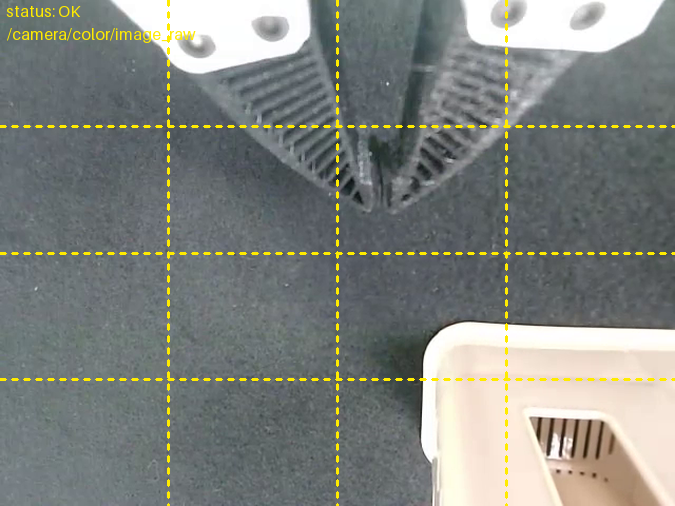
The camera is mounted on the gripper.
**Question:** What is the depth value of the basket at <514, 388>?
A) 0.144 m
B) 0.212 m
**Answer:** A

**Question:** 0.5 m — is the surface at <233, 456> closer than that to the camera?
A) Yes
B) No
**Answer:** A

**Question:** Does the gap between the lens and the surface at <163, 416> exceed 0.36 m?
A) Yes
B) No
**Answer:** B

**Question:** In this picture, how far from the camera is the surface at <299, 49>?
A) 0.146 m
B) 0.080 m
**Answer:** B

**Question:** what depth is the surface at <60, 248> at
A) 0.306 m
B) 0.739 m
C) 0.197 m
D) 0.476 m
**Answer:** C

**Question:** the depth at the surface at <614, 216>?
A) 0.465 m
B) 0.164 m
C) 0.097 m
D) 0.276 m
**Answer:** B

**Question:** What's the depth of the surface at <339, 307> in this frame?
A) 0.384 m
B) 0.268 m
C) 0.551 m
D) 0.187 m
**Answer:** D

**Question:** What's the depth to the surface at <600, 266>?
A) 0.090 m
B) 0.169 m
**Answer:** B

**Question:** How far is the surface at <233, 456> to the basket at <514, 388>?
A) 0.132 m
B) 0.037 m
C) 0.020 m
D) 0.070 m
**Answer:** A

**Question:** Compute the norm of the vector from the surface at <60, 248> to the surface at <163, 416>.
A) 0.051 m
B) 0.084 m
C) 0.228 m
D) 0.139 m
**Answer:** B

